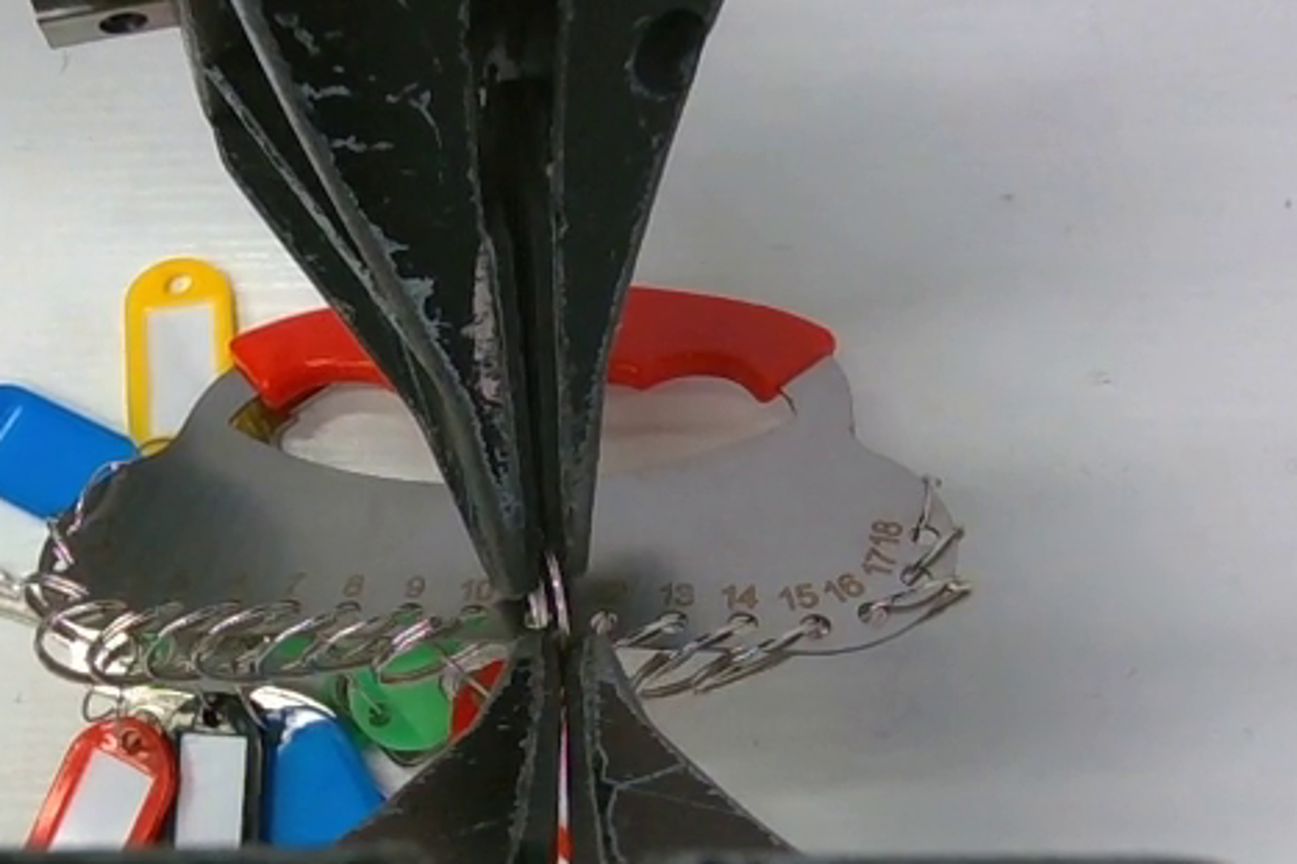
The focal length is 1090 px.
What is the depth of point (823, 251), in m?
0.224
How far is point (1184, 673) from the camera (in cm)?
19.7
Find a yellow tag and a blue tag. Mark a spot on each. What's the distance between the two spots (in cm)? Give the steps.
Yellow tag: pixel (181, 304), depth ~ 22.7 cm
Blue tag: pixel (9, 443), depth ~ 21.7 cm
Gap in the image plane ~ 4.3 cm
Depth gap = 22.7 - 21.7 = 1.0 cm
Total distance = sqrt(gap in the image plane**2 + depth gap**2) = sqrt(4.3**2 + 1.0**2) = 4.4 cm
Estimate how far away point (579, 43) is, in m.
0.097
